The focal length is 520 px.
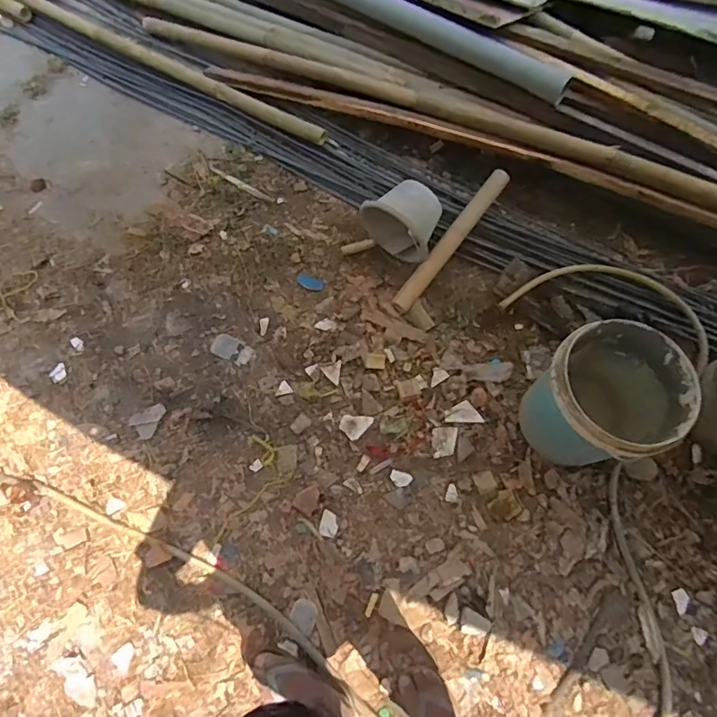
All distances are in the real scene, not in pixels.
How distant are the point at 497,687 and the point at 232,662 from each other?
0.66m

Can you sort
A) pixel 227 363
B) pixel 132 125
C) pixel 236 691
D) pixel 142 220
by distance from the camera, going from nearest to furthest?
pixel 236 691
pixel 227 363
pixel 142 220
pixel 132 125

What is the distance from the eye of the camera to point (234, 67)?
6.918 ft

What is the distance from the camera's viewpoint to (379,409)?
1.58 m

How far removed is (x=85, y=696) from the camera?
1276 mm

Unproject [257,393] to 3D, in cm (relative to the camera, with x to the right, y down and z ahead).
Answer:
(-31.3, 10.6, 159.0)

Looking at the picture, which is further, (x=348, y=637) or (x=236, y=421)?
(x=236, y=421)

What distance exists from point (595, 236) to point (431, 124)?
2.394 feet

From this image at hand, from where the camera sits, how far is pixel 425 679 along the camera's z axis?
1.29 meters

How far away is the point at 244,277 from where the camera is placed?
1739 millimetres

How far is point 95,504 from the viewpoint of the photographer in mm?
1454

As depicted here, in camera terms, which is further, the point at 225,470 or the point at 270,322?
the point at 270,322

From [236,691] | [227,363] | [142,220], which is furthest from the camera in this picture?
[142,220]

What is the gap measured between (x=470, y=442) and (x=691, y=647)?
28.19 inches

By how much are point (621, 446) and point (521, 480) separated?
0.37 meters

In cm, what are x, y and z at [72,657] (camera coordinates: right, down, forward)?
(-72.0, 75.1, 130.5)

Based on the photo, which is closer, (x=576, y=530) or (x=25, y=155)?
(x=576, y=530)

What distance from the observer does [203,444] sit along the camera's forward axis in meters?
1.52

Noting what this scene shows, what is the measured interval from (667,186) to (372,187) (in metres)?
0.98

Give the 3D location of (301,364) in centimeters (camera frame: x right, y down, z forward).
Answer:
(-18.4, 1.8, 164.2)

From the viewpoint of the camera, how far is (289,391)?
62.97 inches

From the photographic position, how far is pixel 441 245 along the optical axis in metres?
1.78

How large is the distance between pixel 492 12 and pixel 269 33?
923 millimetres
